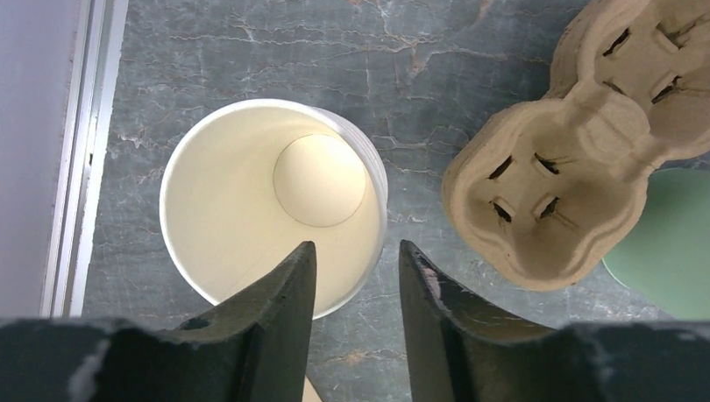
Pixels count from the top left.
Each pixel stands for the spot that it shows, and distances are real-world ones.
* **the spot at (x=300, y=306) to the spot at (x=88, y=149) dist:** 36.1cm
* **lens-to-spot at (x=120, y=151) distance:** 33.9cm
* **depth to the spot at (x=323, y=214):** 24.2cm
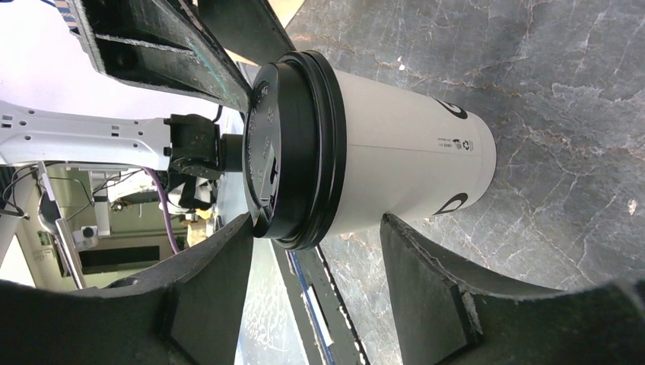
* **the spot at (x=443, y=48) to the spot at (x=46, y=106) dist:** 80.6cm
* **lens-to-spot at (x=46, y=106) distance:** 67.9cm
* **depth to the spot at (x=443, y=48):** 20.8cm
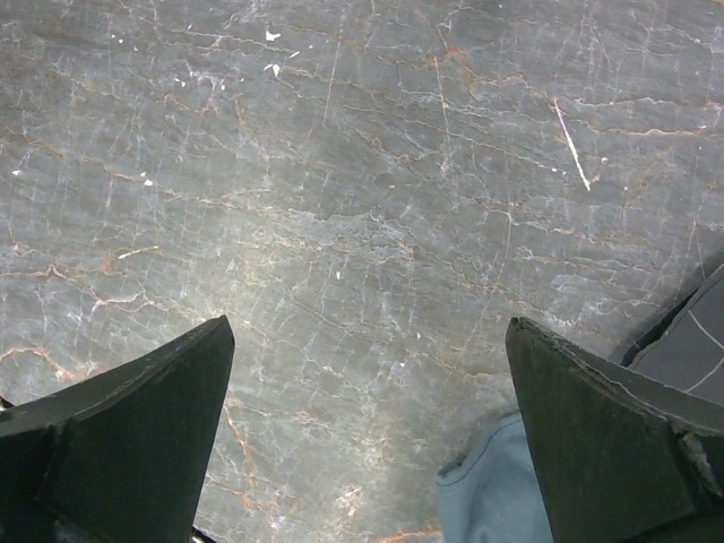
* **the spot at (x=100, y=130) to the spot at (x=485, y=49) dist:** 29.6cm
* **lens-to-spot at (x=252, y=417) distance:** 36.9cm
* **depth to the spot at (x=100, y=130):** 38.0cm
